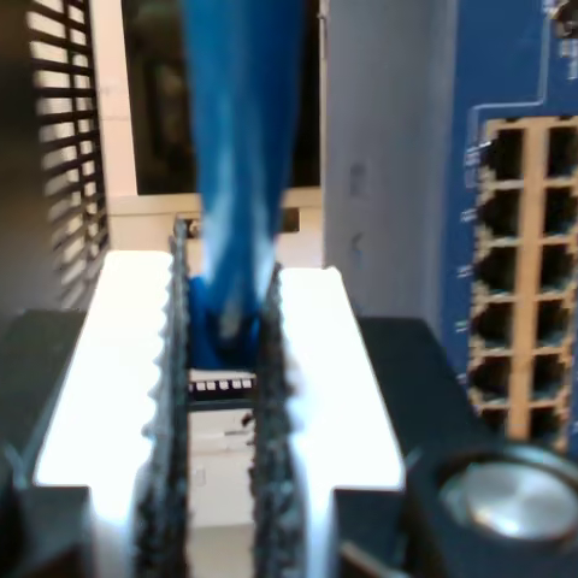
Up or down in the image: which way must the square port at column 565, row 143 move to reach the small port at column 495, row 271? down
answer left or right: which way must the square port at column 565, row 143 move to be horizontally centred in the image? left
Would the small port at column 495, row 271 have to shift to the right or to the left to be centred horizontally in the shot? left
